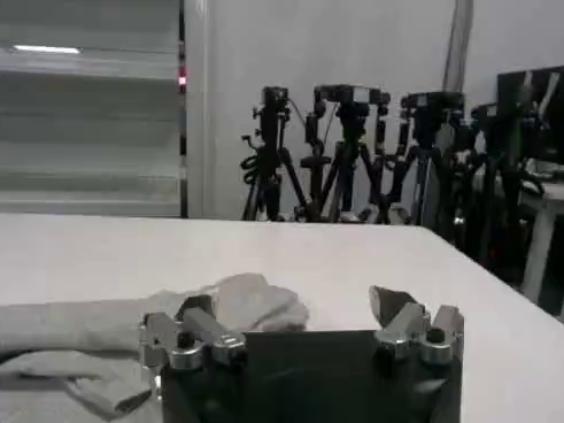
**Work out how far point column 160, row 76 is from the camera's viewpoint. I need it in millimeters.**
It's 1009 mm away.

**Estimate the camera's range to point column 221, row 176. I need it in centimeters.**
Estimated at 159.3 cm.

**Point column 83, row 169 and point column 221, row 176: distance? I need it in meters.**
I get 0.509 m.

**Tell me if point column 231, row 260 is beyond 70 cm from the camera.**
no

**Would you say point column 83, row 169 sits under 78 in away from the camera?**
yes

